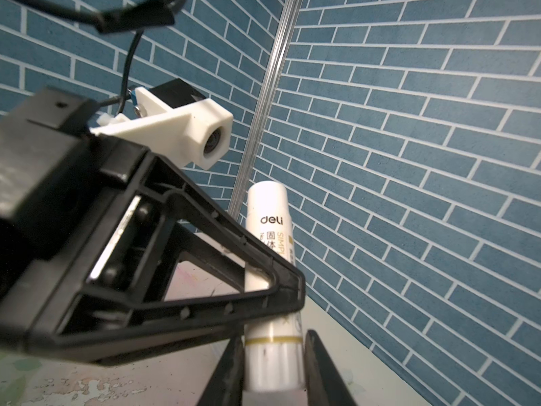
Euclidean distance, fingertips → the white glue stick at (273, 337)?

The white glue stick at (273, 337) is 8 millimetres away.

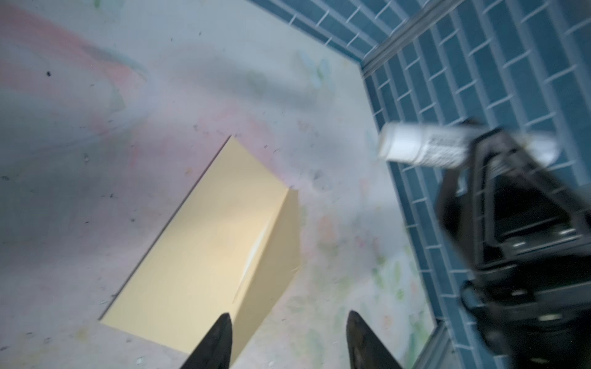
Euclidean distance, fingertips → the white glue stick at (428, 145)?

The white glue stick at (428, 145) is 127 millimetres away.

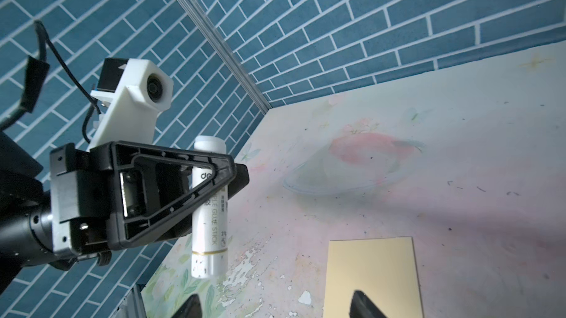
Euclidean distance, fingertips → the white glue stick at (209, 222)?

The white glue stick at (209, 222) is 71 millimetres away.

